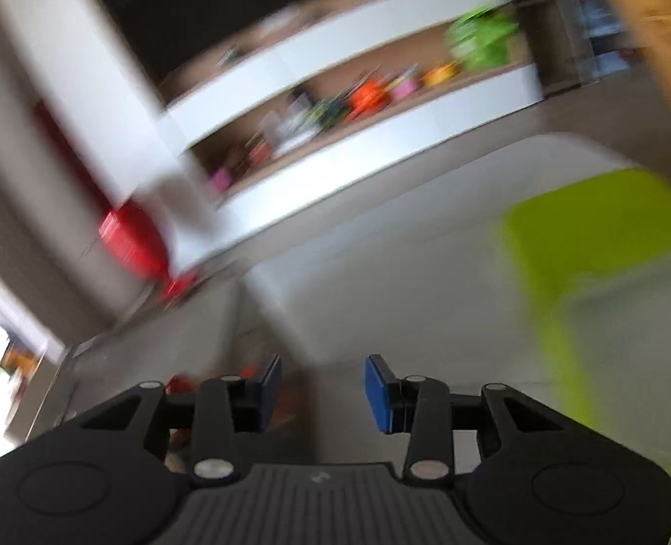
Seen from the camera, pixel (111, 10) lies at a depth of 1.15 m.
Pixel (20, 258) sits deeper in the scene than pixel (446, 233), by 0.88 m.
Measured from the camera, pixel (559, 90) is 1.48 m away.
